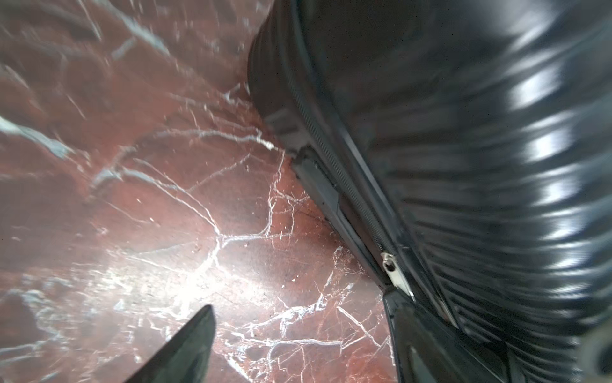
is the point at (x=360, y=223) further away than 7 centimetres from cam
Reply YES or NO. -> YES
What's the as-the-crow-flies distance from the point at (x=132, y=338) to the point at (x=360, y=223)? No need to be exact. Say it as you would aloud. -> Twenty-two centimetres
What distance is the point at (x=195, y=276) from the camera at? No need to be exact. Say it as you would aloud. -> Twenty-one centimetres
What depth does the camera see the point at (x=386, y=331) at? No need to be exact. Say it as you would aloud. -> Thirty-nine centimetres
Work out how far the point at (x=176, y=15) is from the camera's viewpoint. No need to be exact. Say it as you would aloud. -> Eighteen centimetres
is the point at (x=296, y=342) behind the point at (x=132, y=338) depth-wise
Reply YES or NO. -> YES
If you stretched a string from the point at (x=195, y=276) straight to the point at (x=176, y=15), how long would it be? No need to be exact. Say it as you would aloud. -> Twenty-two centimetres
